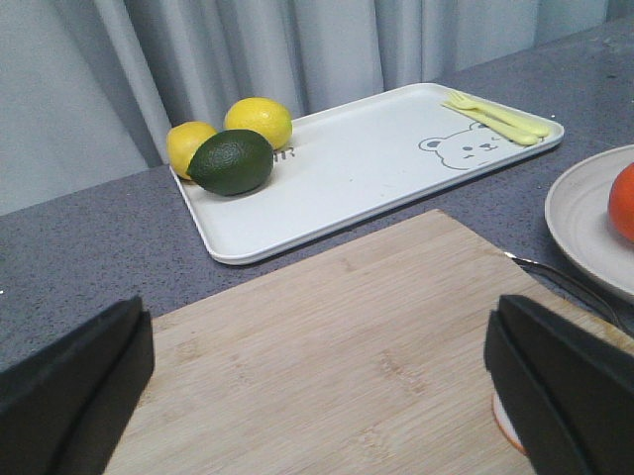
How far off is the surface at (571,261) from whoever took this picture? (in mm) 313
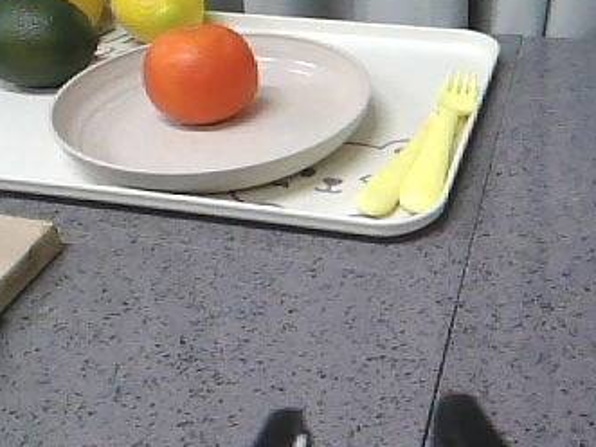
How far off is the surface at (510,401) from whoever took this picture? (in mm) 358
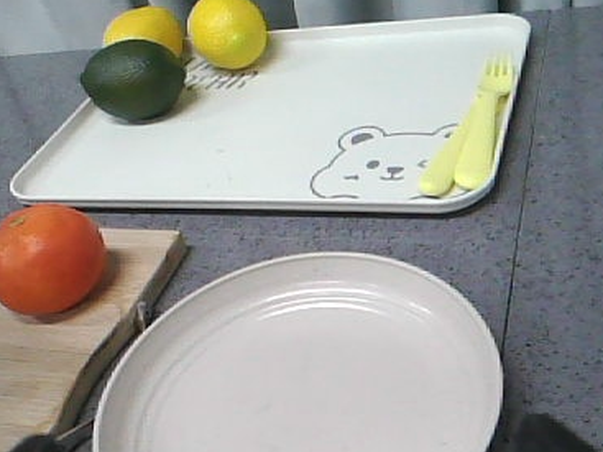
How far off is the surface at (53,260) from whoever took this picture? (in mm) 458
